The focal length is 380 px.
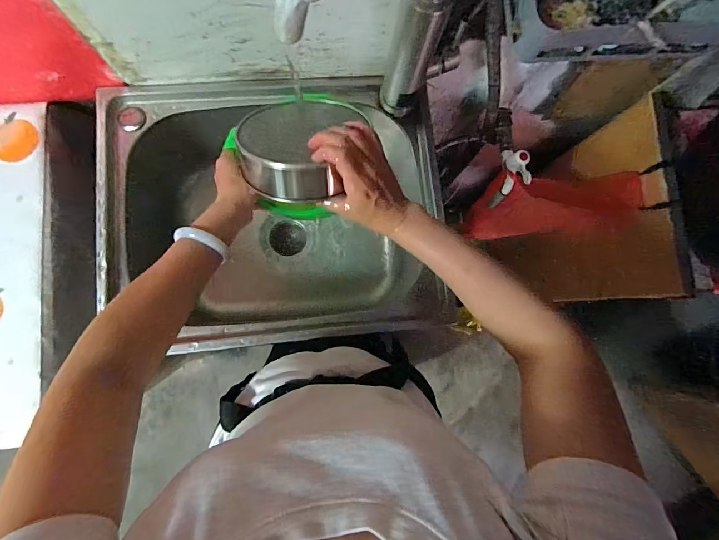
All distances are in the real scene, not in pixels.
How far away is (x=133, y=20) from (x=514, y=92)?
1.936ft

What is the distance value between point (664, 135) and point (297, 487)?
33.17 inches

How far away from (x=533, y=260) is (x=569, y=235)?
0.088m

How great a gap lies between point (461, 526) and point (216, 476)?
153 mm

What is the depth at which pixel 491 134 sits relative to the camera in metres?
0.697

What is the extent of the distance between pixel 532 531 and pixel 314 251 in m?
0.604

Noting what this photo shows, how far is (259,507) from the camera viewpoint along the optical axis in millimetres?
231

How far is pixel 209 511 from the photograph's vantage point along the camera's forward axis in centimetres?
22.6

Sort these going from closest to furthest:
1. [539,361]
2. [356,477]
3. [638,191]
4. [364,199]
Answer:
1. [356,477]
2. [539,361]
3. [364,199]
4. [638,191]

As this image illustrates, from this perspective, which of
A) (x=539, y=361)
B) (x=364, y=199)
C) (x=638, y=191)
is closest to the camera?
(x=539, y=361)

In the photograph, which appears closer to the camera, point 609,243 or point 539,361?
point 539,361

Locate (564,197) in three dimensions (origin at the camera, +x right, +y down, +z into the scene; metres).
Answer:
(0.404, -0.143, 0.756)

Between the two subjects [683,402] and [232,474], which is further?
[683,402]

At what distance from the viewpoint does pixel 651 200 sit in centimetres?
64.3

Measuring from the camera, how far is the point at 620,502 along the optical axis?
0.227m

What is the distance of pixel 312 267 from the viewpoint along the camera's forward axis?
0.746m

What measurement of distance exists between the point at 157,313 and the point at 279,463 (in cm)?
18.2

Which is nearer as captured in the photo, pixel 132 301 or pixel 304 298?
pixel 132 301

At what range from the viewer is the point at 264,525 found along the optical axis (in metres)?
0.223

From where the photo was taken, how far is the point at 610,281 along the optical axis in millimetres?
738

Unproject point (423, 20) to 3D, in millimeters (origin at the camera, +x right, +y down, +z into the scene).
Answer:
(70, -272, 419)

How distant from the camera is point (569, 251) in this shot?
783 mm

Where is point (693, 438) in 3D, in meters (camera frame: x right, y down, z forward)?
(0.992, 0.500, 1.141)
